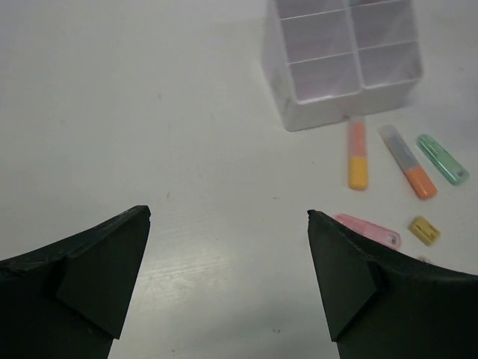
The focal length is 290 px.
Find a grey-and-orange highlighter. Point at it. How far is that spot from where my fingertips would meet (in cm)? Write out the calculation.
Where the fingertips would meet: pixel (227, 215), depth ≈ 14.9 cm
Grey-and-orange highlighter: pixel (407, 161), depth ≈ 40.8 cm
Ahead = object depth - fingertip depth = 40.8 - 14.9 = 25.9 cm
Right of the fingertips ≈ 24.2 cm
Down from the fingertips ≈ -4.6 cm
Straight-line distance = √(ahead² + right² + down²) = √(25.9² + 24.2² + (-4.6)²) = 35.7 cm
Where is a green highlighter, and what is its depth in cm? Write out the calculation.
Location: (442, 158)
Edge pixels: (418, 136), (464, 182)
Apparent span = √((464 - 418)² + (182 - 136)²) = 65 px
Actual span ≈ 8.8 cm
Distance from the camera = focal length × actual span / apparent span = 290 × 8.8 / 65 = 39.3 cm
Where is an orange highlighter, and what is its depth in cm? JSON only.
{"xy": [357, 155], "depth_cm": 40.7}
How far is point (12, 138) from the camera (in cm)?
40.5
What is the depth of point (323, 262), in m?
0.12
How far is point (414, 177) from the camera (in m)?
0.40
